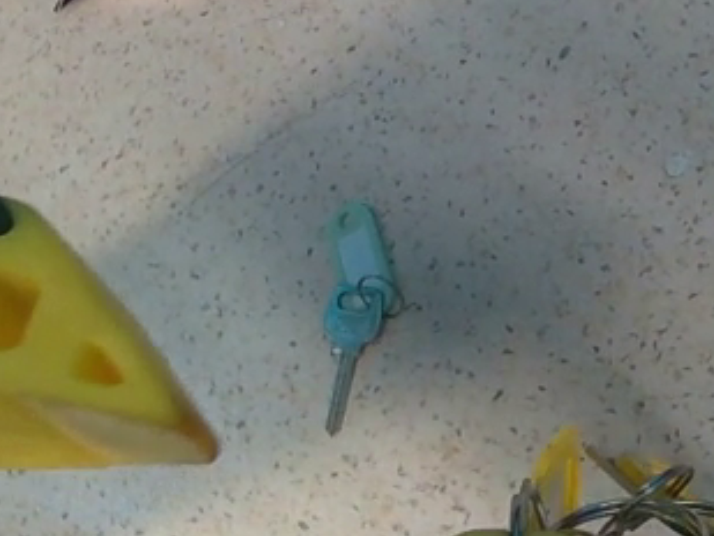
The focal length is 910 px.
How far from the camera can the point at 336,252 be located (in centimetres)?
34.4

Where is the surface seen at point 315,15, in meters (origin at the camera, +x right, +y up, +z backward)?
(-0.017, 0.108, -0.391)

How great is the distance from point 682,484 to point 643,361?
3.9 centimetres

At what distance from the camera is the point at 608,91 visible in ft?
0.995

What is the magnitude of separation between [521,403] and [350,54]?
166 mm

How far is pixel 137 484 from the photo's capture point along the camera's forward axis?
0.362 meters

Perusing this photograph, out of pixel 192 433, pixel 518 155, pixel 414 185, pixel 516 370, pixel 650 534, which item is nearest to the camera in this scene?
pixel 192 433

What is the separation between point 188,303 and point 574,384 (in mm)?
168

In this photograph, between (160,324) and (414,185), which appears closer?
(414,185)

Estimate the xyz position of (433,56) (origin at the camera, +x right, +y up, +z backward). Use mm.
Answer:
(30, 82, -350)

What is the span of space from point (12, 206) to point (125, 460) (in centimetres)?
4.0

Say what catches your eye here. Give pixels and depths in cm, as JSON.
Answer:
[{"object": "loose key", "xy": [352, 301], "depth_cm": 33.2}]

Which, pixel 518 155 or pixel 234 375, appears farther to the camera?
pixel 234 375

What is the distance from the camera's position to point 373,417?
314mm

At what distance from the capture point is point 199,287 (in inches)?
14.84

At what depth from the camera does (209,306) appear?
0.371 m

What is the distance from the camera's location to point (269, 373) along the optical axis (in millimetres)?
345

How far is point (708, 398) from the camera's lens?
254 millimetres
